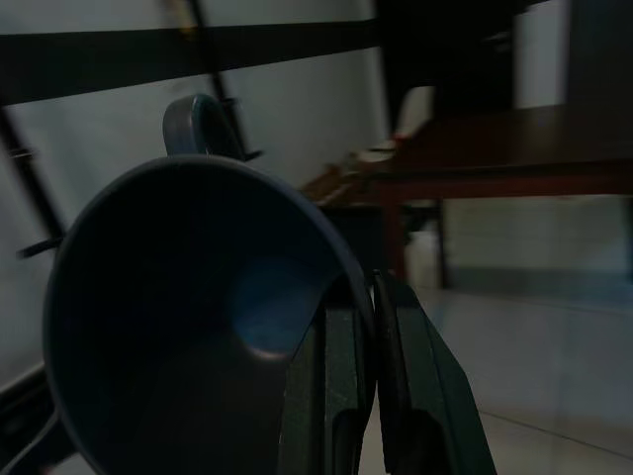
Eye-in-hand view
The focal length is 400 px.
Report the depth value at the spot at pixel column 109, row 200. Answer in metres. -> 0.092 m
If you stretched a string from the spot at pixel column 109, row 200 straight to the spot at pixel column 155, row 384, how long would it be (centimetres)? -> 6.4 cm
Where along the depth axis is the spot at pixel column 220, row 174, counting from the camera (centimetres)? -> 8.8 cm
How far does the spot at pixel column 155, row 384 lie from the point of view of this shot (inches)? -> 4.9 in
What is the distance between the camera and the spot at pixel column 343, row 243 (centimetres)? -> 8.9 cm
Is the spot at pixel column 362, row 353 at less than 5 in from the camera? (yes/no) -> Yes
